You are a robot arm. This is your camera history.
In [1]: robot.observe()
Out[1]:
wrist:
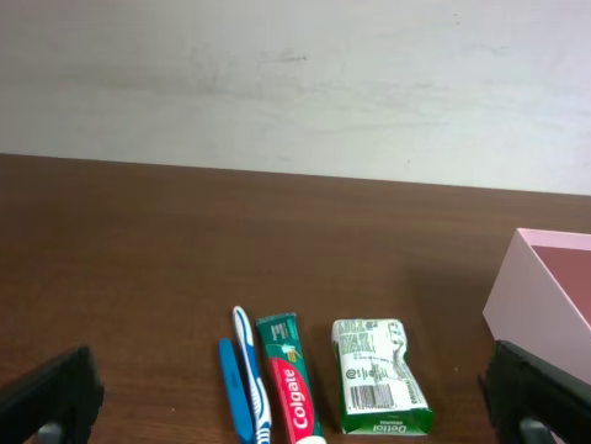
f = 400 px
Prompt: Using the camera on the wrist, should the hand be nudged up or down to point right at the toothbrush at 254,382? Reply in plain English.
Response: Down, in the camera frame.

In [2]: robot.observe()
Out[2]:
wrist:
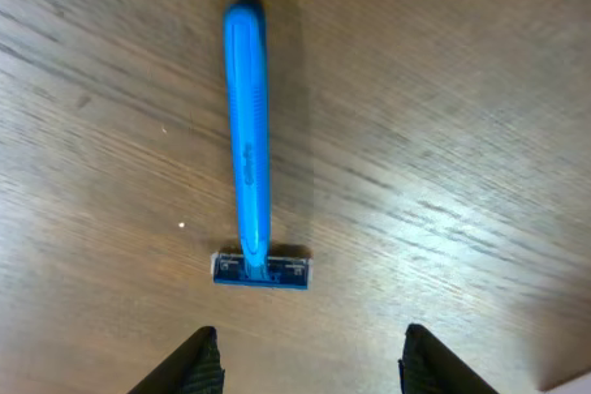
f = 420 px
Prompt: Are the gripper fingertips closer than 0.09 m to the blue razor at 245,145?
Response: yes

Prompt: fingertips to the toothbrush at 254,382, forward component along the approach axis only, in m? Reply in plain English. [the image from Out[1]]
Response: About 0.130 m, forward only.

